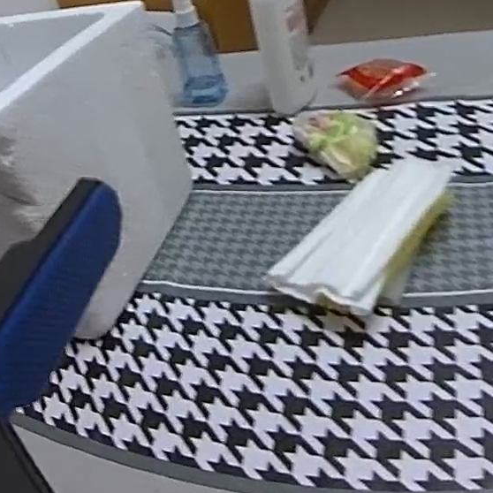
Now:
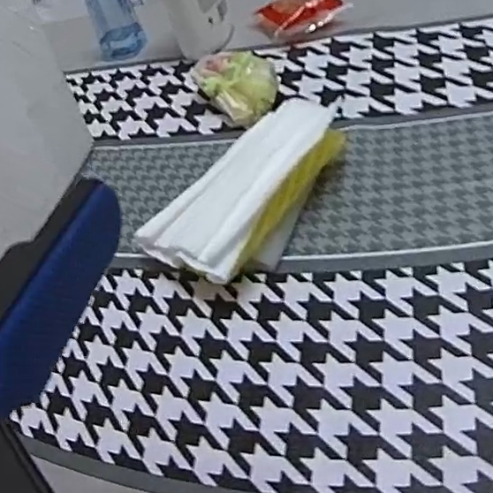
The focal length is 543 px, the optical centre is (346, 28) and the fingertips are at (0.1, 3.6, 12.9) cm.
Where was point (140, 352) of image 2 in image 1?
[277, 378]
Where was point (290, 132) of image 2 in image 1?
[409, 188]
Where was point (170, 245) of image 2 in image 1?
[309, 282]
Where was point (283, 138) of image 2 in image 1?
[403, 192]
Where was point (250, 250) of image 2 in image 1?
[383, 288]
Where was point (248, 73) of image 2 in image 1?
[353, 132]
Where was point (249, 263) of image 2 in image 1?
[379, 299]
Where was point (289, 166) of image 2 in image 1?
[415, 218]
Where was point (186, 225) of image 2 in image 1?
[323, 265]
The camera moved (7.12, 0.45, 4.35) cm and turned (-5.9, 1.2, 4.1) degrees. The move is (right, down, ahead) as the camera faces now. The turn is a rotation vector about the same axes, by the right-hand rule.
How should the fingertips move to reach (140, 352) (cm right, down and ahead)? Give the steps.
In image 1: (277, 378)
Lens distortion: too large to triangulate
Depth ~ 21.6 cm
Right of the camera ~ -10.0 cm
Down from the camera ~ 15.8 cm
From the fingertips = (right, down, depth) - fingertips = (-10.0, 15.8, 21.6) - (0.1, 3.6, 12.9) = (-10.1, 12.2, 8.7) cm
Would closing now pinch that exact spot? no
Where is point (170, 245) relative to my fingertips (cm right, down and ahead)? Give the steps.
In image 1: (309, 282)
Lens distortion: too large to triangulate
Depth ~ 24.7 cm
Right of the camera ~ -8.8 cm
Down from the camera ~ 10.9 cm
From the fingertips = (right, down, depth) - fingertips = (-8.8, 10.9, 24.7) - (0.1, 3.6, 12.9) = (-8.9, 7.3, 11.8) cm
Would closing now pinch that exact spot? no
